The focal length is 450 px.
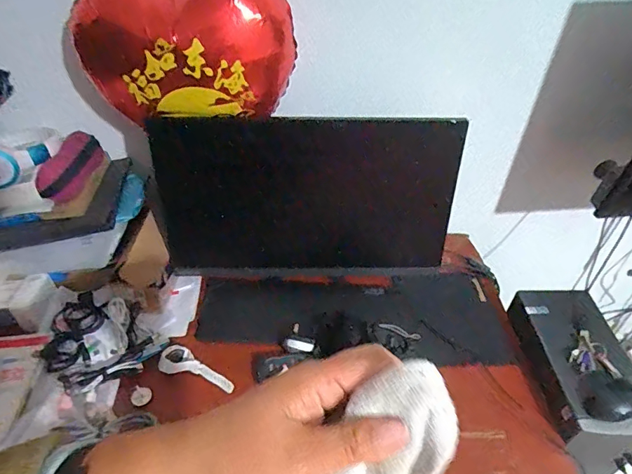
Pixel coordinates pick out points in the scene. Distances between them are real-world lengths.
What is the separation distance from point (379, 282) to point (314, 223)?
19.1 cm

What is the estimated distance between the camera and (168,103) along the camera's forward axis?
2.364 feet

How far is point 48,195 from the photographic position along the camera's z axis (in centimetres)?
83.9

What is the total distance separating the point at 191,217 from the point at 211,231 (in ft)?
0.158

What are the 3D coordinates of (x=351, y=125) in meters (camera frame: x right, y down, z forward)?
(0.061, -0.195, 0.776)

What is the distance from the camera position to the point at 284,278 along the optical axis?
3.048 feet

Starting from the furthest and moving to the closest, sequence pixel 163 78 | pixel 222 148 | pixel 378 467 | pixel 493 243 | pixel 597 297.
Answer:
pixel 597 297
pixel 493 243
pixel 222 148
pixel 163 78
pixel 378 467

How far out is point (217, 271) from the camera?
0.915 metres

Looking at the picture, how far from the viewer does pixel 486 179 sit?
1089 mm

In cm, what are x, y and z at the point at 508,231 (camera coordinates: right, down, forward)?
(50.0, -1.6, 115.9)

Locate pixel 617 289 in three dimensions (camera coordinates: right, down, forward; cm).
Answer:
(89.9, 15.8, 132.8)

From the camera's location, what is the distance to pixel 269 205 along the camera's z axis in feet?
2.832

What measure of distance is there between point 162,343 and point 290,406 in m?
0.685

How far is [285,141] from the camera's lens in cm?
78.9

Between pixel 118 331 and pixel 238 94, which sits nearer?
pixel 238 94

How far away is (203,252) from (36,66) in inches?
20.15

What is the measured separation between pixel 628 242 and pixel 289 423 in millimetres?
1312

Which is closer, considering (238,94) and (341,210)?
(238,94)

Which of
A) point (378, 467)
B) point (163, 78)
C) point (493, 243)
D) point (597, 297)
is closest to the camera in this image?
point (378, 467)

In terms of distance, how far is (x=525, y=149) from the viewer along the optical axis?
1.012m

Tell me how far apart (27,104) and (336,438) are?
998 mm

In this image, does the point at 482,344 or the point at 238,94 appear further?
the point at 482,344

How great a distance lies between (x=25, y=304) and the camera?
0.877m
